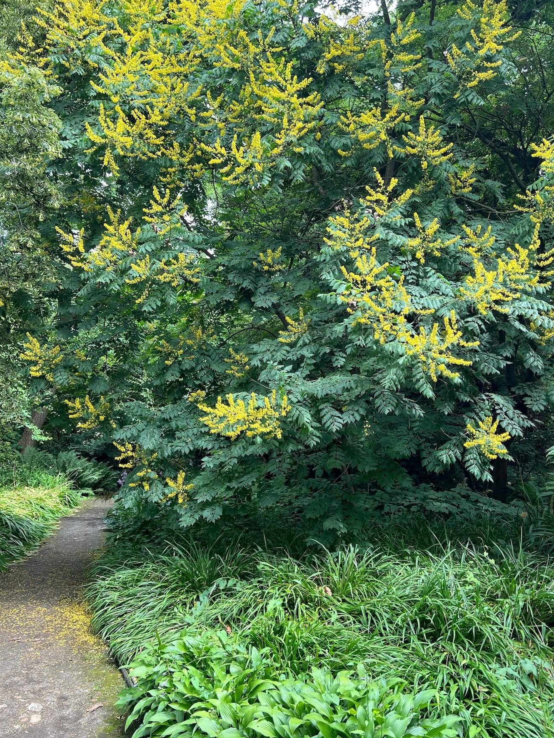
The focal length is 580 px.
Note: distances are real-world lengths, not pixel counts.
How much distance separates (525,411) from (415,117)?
2.97 m

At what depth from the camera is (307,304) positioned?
15.6ft

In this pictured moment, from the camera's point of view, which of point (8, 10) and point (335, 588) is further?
point (8, 10)

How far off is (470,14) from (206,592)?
469 cm

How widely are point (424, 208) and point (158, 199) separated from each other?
199cm

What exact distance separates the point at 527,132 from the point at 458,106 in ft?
5.95

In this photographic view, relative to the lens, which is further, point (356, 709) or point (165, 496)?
point (165, 496)

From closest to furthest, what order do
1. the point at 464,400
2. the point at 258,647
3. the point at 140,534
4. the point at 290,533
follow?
the point at 258,647
the point at 464,400
the point at 290,533
the point at 140,534

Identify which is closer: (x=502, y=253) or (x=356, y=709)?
(x=356, y=709)

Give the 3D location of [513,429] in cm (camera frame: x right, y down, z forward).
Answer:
(158, 40, 384)

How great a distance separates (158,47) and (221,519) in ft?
13.2

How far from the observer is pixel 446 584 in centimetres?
345

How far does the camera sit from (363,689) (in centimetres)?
261

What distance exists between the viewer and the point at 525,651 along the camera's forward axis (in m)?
3.08

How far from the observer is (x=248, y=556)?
4516mm

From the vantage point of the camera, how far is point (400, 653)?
3090mm

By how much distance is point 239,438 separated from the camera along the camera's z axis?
427 centimetres

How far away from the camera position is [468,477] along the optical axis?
589cm

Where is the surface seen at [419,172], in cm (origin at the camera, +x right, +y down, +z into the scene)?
(115, -159, 465)

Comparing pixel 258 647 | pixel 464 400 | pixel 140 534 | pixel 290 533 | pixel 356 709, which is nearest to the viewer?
pixel 356 709

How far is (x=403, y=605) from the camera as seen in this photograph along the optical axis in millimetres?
3400

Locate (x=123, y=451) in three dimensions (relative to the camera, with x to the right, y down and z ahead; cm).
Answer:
(-118, 64, 449)

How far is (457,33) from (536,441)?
3.80 m
